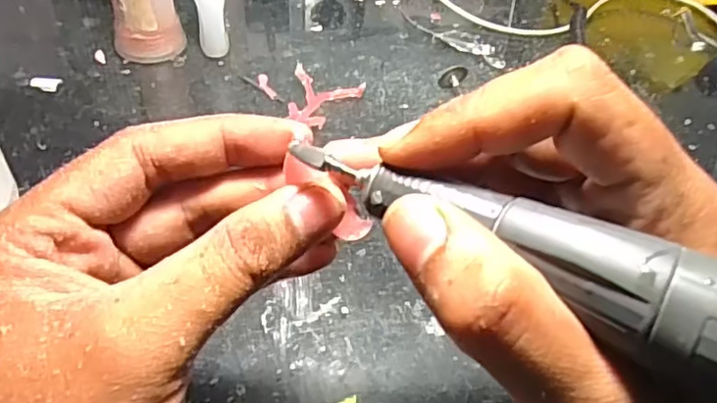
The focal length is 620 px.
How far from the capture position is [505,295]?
4.65 inches

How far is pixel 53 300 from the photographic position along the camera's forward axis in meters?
0.15

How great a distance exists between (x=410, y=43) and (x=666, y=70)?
18.7cm

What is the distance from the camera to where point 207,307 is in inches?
6.12

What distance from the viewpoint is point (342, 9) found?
0.46 m

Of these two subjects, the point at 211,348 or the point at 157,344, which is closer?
the point at 157,344

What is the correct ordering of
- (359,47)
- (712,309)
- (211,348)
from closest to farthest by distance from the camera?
1. (712,309)
2. (211,348)
3. (359,47)

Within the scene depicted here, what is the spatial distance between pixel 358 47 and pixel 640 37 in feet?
0.73

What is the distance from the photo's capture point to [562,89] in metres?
0.13

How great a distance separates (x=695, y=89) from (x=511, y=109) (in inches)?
13.77

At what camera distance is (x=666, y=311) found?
0.12m

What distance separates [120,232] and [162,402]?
5.5 centimetres

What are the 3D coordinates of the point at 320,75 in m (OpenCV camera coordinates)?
(-0.025, -0.084, 0.404)

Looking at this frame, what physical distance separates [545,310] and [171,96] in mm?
312

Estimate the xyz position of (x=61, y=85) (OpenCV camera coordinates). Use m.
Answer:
(-0.177, -0.070, 0.378)

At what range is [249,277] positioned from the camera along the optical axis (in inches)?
6.42

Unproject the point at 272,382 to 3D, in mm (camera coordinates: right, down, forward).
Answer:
(-34, 72, 258)

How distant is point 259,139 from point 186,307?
0.176ft

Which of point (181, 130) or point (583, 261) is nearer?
point (583, 261)

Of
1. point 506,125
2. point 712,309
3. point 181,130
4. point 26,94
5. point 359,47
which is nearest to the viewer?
point 712,309

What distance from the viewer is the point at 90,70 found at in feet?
1.29

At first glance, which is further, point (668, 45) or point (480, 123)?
point (668, 45)

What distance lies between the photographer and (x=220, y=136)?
0.595 feet
